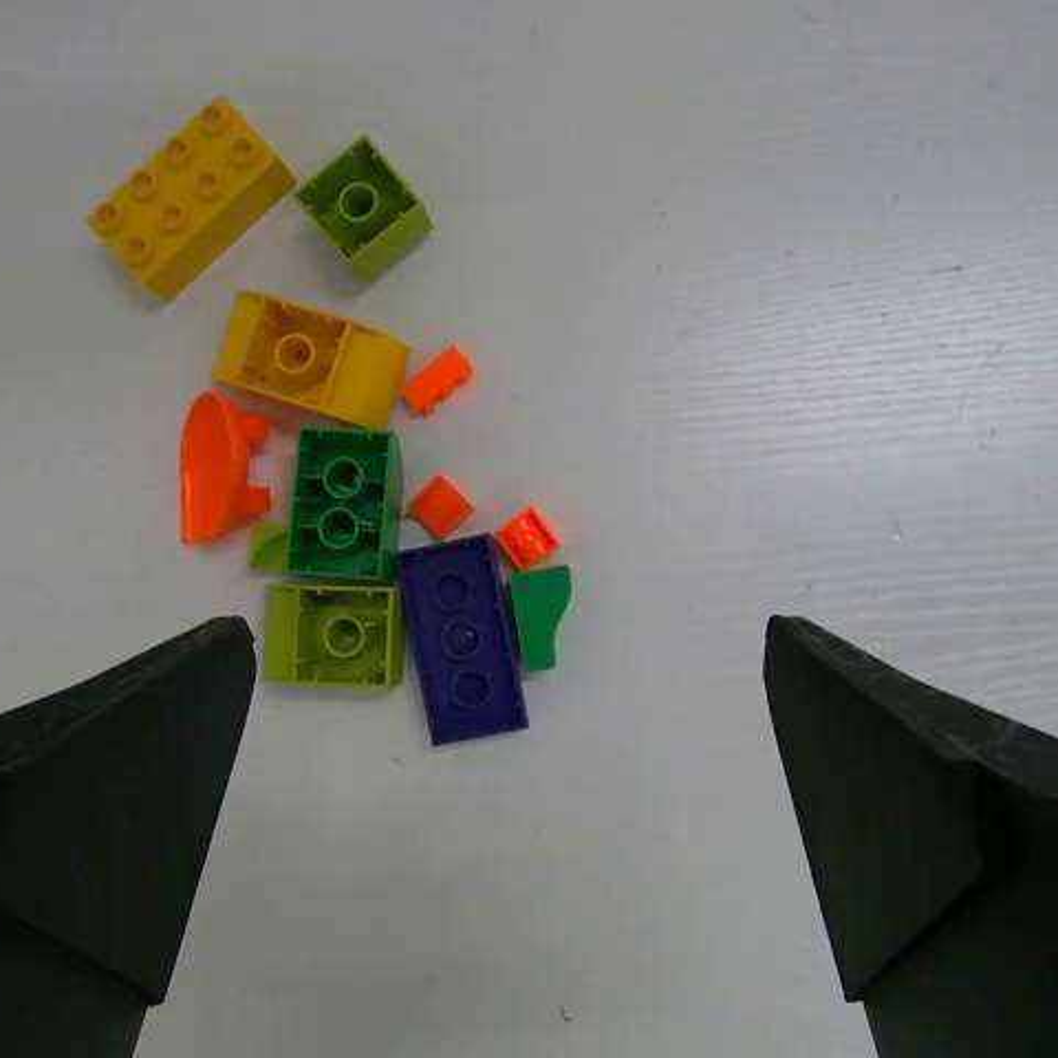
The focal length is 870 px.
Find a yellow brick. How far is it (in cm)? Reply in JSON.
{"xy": [212, 181], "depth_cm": 29.0}
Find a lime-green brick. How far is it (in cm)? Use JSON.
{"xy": [360, 203], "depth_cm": 29.1}
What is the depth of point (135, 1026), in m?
0.110
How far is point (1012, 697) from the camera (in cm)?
27.5
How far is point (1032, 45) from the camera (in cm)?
28.9
